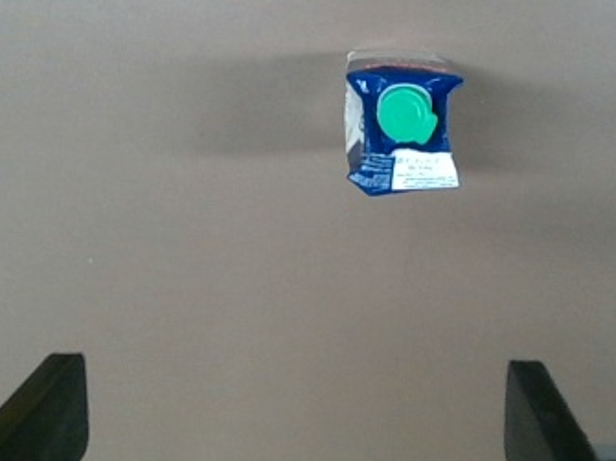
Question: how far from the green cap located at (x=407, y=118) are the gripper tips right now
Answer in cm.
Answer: 26.1

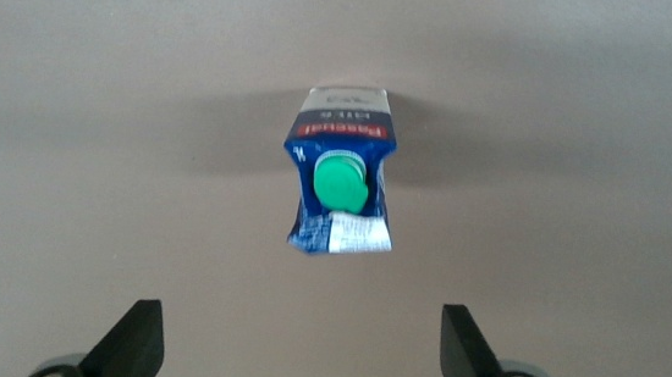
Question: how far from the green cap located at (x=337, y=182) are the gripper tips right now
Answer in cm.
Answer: 12.8

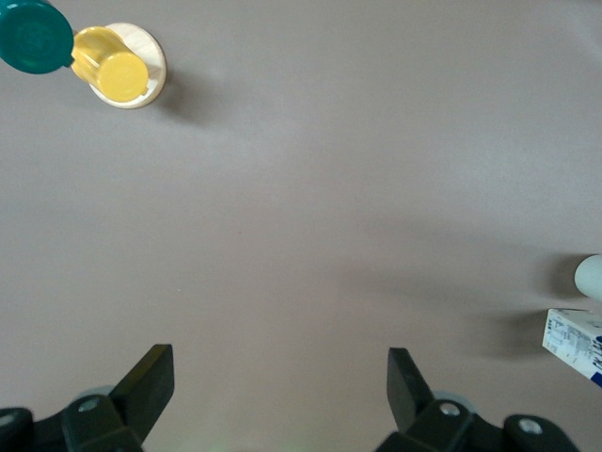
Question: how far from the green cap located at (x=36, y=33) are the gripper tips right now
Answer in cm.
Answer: 38.5

